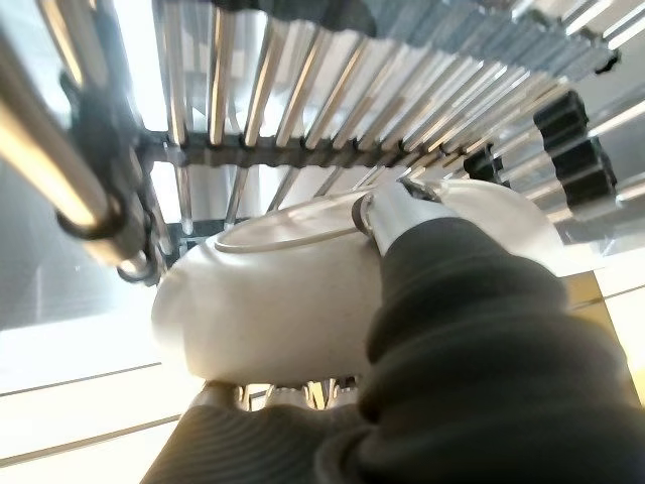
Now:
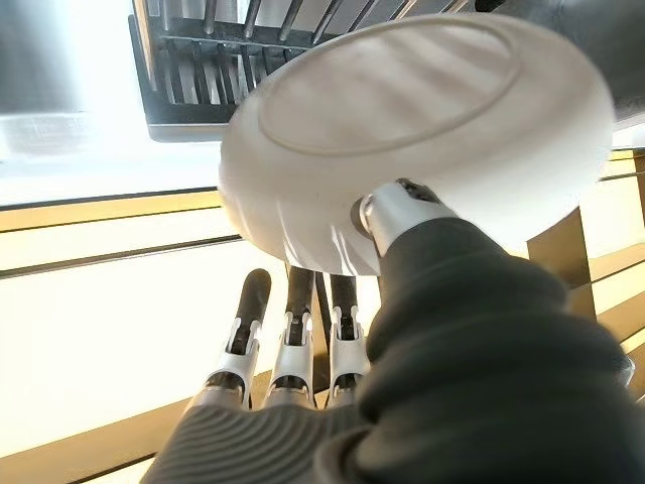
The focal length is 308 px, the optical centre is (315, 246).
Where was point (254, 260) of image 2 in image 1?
hidden
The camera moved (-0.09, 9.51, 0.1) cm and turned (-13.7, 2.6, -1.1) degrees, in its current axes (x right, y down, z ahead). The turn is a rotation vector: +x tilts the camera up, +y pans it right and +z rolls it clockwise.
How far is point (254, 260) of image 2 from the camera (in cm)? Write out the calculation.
In image 1: hidden, so can't triangulate
Depth by eye ≈ 39.6 cm
